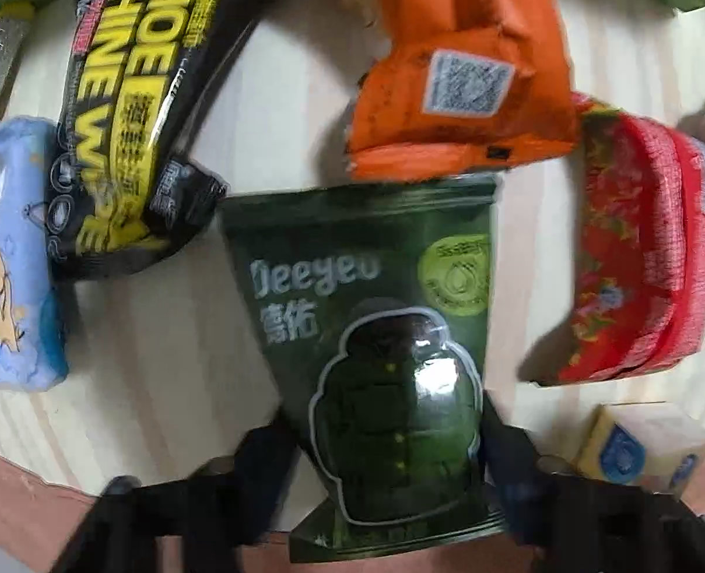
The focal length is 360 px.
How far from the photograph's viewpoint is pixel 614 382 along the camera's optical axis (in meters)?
0.11

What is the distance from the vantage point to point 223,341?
0.318 ft

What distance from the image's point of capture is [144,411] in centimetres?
10.3

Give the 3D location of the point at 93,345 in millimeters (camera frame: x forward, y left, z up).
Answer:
(97, 88, -19)

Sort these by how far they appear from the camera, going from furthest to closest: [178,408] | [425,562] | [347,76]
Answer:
[425,562] > [178,408] > [347,76]

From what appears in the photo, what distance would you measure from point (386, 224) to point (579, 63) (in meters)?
0.08

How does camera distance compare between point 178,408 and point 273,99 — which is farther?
point 178,408

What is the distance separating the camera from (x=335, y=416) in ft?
0.26

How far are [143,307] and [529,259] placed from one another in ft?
0.37

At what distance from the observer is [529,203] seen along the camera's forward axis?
0.09 m

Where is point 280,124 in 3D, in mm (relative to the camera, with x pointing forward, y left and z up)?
(83, 19, 41)

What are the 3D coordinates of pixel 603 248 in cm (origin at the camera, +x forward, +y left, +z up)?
(9.0, -7.6, 1.3)

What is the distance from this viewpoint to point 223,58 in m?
0.08

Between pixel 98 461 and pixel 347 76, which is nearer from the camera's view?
pixel 347 76

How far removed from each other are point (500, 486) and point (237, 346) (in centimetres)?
7.9

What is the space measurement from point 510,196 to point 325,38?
6.7cm

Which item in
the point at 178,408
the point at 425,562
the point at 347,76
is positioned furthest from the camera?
the point at 425,562

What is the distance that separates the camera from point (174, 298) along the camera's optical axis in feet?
0.31

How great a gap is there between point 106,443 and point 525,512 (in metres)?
0.14

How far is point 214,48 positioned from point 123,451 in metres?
0.14

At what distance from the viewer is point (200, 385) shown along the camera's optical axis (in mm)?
100

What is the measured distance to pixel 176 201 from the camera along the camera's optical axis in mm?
87

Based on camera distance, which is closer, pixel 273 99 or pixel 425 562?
pixel 273 99
